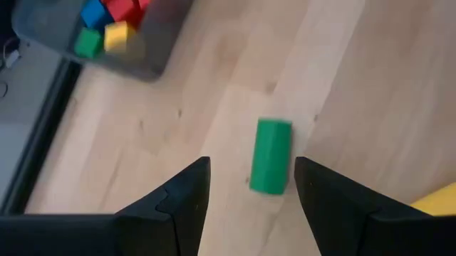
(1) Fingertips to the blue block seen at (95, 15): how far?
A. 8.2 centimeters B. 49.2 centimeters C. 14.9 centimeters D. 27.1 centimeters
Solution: D
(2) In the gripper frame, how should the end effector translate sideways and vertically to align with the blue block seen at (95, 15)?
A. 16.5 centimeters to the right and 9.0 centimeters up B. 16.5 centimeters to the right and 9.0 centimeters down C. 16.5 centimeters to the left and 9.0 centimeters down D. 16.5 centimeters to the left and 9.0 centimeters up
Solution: D
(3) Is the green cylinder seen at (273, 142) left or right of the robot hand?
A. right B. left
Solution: A
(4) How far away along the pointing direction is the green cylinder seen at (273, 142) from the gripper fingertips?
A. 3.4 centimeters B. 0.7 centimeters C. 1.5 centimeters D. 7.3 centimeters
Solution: D
